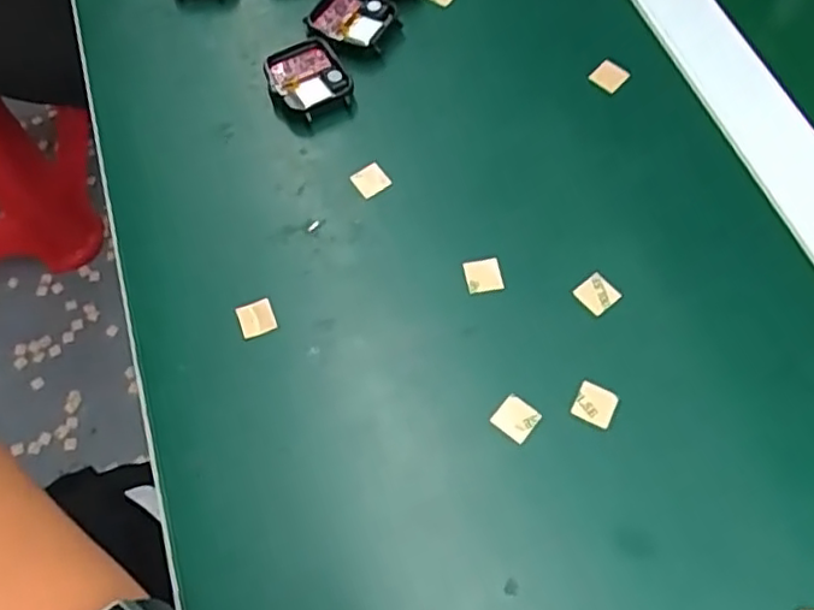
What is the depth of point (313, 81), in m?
0.381
